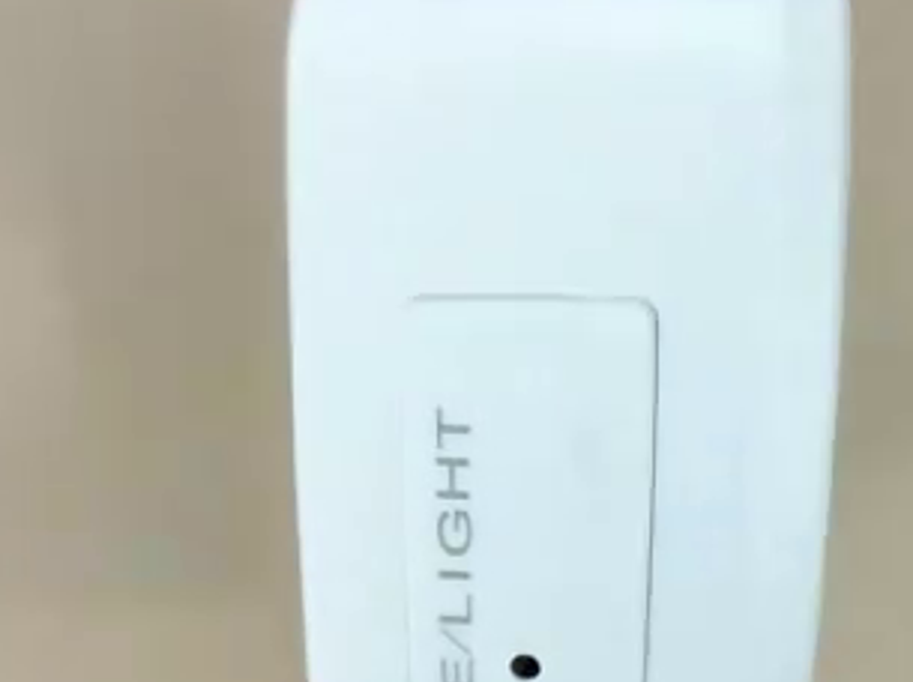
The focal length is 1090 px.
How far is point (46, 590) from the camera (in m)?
0.239
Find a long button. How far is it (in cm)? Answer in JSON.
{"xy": [534, 620], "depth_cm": 9.4}
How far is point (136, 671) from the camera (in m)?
0.245
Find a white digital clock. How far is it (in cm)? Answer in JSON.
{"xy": [567, 112], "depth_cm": 8.3}
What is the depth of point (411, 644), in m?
0.095
